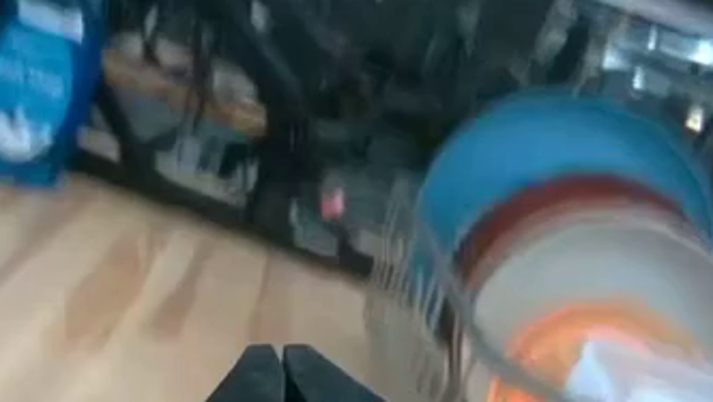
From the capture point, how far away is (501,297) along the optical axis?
506mm

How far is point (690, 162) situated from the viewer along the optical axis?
2.167 ft

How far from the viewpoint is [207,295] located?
570 mm

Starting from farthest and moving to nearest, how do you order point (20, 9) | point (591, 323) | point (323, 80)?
point (323, 80)
point (20, 9)
point (591, 323)

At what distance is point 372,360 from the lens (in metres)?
0.593

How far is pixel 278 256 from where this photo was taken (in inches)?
29.13

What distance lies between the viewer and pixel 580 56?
4583 mm

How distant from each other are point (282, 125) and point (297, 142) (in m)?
0.027

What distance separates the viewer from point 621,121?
0.653 m

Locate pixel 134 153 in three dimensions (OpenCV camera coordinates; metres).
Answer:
(-0.242, -0.052, 0.740)

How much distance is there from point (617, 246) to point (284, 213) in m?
0.356

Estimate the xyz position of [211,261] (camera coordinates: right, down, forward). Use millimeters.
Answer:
(-138, 57, 649)

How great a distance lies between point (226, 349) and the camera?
1.634 feet

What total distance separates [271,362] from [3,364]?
13.14 inches

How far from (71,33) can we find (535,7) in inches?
169.68

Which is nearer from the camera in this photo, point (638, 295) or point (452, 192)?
point (638, 295)

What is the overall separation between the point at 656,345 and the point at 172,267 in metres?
0.373

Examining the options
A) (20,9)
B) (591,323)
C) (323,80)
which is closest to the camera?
(591,323)

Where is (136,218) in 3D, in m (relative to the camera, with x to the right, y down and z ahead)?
(-0.219, 0.016, 0.672)

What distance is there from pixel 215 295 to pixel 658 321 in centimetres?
32.7

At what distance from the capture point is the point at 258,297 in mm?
617

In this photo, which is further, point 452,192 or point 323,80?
point 323,80

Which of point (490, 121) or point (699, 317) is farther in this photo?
point (490, 121)
